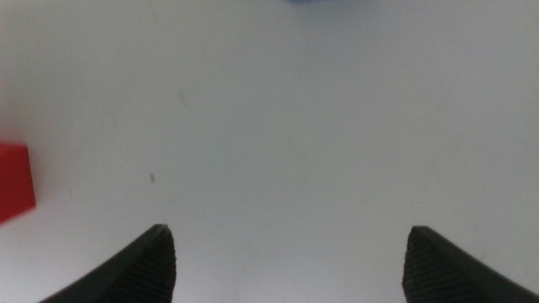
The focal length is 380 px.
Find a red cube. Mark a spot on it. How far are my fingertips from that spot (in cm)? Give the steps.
Where the fingertips would meet: pixel (287, 256), depth: about 11.9 cm
Red cube: pixel (18, 199), depth: about 28.4 cm
Forward = object depth - fingertip depth = 28.4 - 11.9 = 16.5 cm
Right of the fingertips: about -19.0 cm
Down from the fingertips: about 0.2 cm
Total distance = sqrt(forward^2 + right^2 + down^2) = sqrt(16.5^2 + (-19.0)^2 + 0.2^2) = 25.2 cm
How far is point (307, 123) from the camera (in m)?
0.233
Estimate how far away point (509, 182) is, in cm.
21.1
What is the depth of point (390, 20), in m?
0.209
